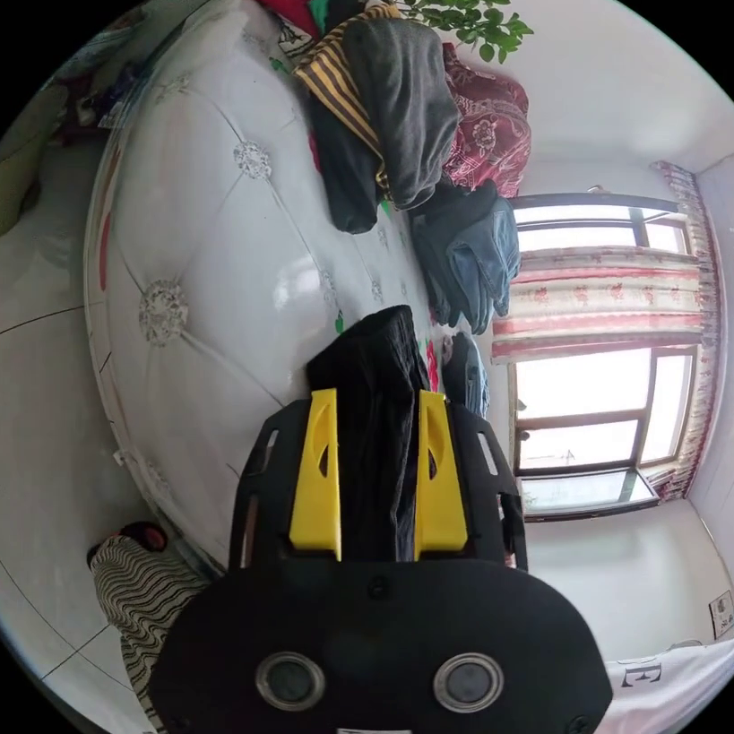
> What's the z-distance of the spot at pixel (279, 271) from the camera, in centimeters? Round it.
16 centimeters.
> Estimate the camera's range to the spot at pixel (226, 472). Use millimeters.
112 millimeters.
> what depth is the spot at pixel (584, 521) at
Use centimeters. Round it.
154 centimeters.
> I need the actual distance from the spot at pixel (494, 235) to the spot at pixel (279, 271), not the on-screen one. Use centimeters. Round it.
56 centimeters.
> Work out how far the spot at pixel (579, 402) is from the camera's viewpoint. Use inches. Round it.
73 inches.
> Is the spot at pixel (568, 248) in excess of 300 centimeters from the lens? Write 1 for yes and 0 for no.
0
